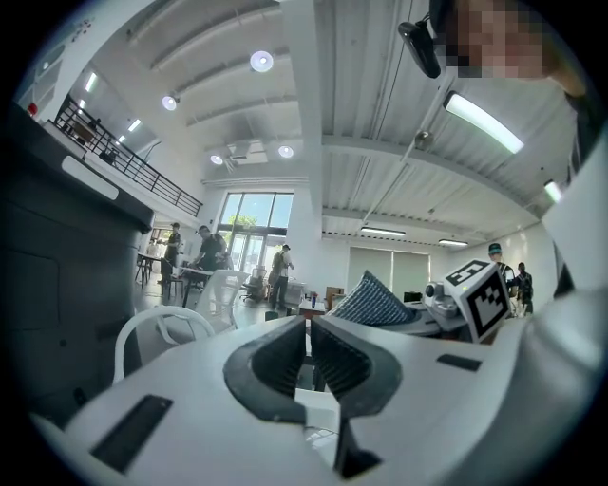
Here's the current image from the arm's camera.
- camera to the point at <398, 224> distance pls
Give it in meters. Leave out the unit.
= 3.016
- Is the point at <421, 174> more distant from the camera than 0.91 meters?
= yes
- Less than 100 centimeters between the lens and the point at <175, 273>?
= no
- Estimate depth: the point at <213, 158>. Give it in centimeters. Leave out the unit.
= 430.2
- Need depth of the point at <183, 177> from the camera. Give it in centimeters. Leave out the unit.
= 419.0
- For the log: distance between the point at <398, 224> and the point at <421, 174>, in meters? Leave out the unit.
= 1.547
